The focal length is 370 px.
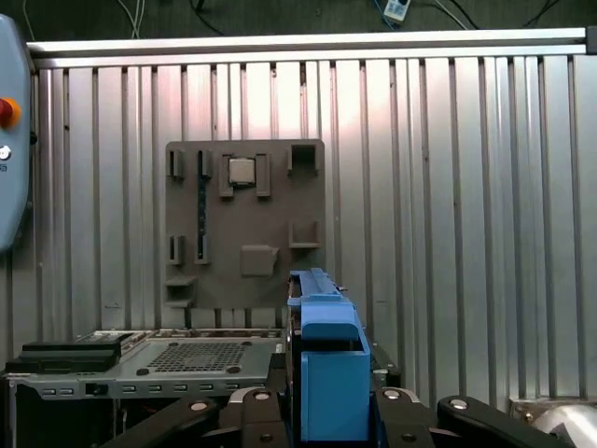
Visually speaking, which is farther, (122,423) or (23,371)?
(122,423)

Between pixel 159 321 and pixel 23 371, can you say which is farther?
pixel 159 321

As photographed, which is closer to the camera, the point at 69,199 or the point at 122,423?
the point at 122,423

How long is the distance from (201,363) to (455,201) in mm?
374

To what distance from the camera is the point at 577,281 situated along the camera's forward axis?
1.599 feet

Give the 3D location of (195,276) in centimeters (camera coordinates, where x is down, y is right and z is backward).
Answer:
(6.3, -13.1, -48.2)

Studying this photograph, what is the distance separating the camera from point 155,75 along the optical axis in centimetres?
50.2

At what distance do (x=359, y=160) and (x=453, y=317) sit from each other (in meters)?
0.243

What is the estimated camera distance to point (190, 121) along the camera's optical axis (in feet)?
1.626

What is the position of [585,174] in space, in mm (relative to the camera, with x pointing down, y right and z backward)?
(-73, 388, -491)

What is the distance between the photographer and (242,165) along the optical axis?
18.72 inches

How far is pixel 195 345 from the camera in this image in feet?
1.338

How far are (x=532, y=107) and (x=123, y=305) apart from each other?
0.609 meters

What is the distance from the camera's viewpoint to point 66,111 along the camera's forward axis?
0.500 metres

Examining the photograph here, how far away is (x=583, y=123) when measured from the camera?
49.2cm

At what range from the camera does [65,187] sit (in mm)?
495

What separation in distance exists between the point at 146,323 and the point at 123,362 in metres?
0.135
